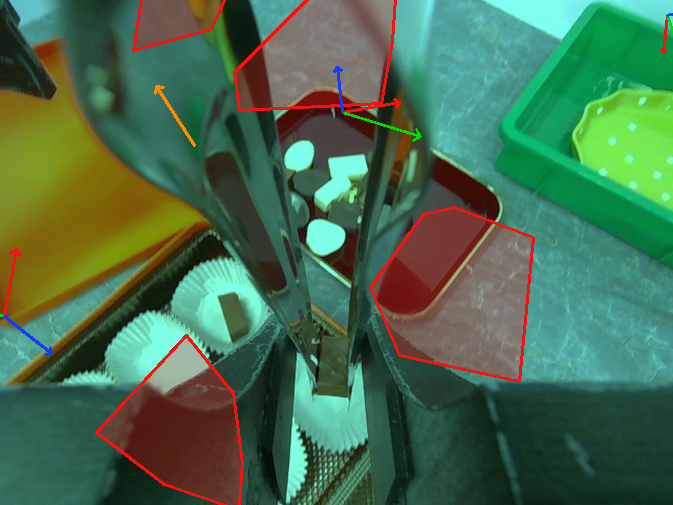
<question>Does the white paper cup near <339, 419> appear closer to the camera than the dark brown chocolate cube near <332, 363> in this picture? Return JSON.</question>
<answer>{"answer": false}</answer>
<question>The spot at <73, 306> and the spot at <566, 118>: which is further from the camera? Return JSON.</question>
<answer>{"answer": "spot at <566, 118>"}</answer>
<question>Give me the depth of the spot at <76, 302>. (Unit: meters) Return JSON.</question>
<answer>{"answer_m": 0.353}</answer>
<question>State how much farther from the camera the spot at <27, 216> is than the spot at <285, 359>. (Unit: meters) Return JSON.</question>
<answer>{"answer_m": 0.288}</answer>
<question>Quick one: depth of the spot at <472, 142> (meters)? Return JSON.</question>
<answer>{"answer_m": 0.442}</answer>
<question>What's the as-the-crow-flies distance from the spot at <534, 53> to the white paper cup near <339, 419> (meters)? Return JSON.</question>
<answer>{"answer_m": 0.494}</answer>
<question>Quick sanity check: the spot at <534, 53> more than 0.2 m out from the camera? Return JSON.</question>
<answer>{"answer": true}</answer>
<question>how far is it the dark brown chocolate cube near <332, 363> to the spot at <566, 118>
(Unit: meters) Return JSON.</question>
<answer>{"answer_m": 0.461}</answer>
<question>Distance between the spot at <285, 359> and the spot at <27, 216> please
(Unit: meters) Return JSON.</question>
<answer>{"answer_m": 0.407}</answer>
